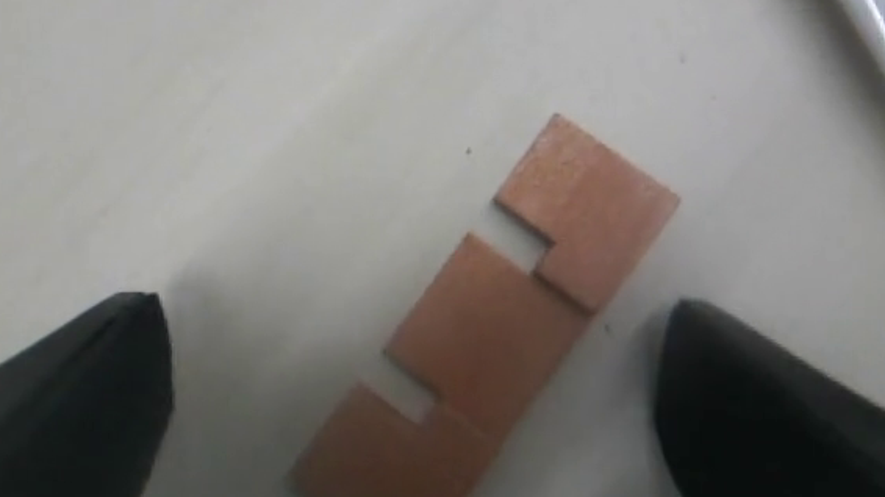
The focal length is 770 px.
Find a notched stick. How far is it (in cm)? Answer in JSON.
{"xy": [490, 361], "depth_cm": 13.1}
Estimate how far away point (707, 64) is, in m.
0.13
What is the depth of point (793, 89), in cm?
13.2
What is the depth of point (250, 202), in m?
0.14
